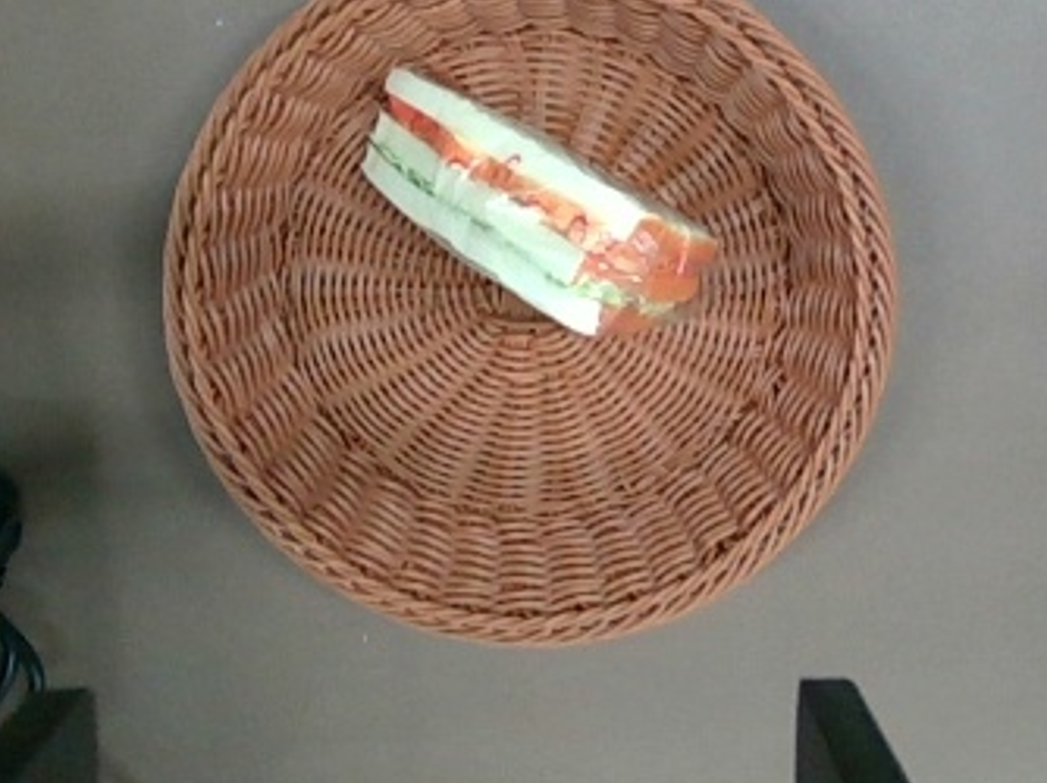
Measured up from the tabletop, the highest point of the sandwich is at 0.13m.
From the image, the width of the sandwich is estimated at 0.05m.
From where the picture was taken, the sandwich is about 0.41m away.
